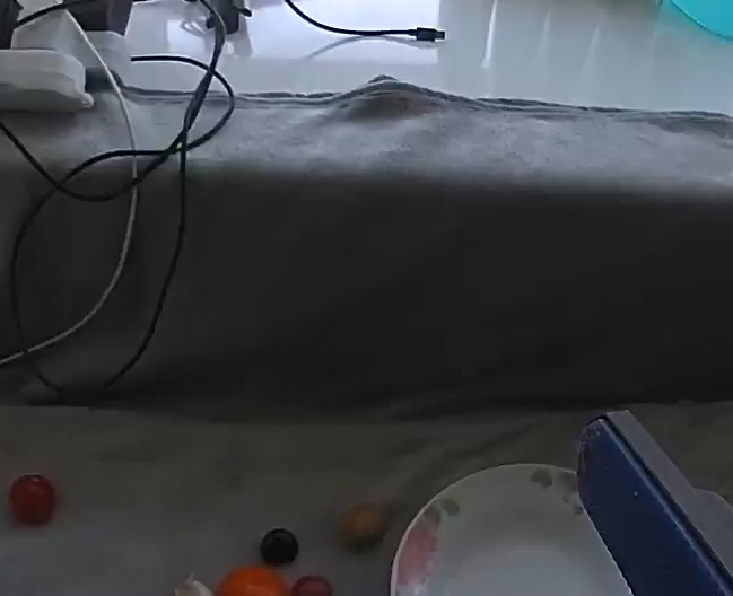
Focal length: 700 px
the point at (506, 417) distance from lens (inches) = 20.3
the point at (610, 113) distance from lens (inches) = 18.2
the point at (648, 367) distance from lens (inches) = 20.0
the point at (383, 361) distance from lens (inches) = 19.6
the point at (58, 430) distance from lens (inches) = 18.1
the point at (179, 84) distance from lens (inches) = 17.2
